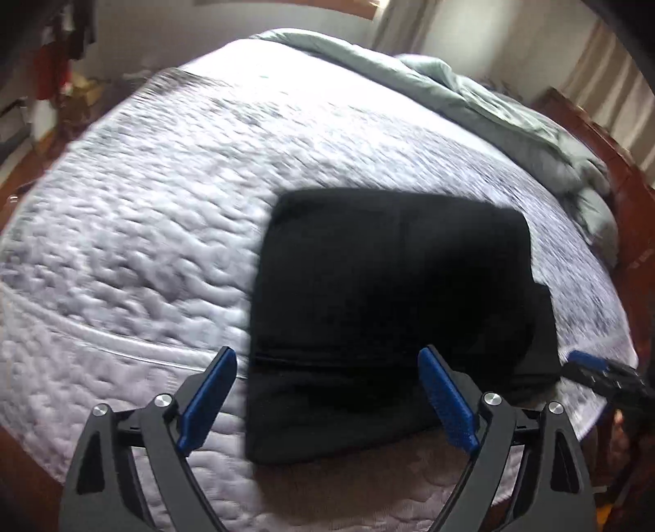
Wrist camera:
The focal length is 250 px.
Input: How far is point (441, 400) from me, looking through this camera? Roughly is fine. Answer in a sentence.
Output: From where the picture was taken, point (441, 400) is about 3 in away.
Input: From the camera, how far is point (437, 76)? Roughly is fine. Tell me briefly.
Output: The range from the camera to point (437, 76) is 31 in.
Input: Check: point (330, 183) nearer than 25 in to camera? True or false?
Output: true
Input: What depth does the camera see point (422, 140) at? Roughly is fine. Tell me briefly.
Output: The camera depth at point (422, 140) is 19 in.
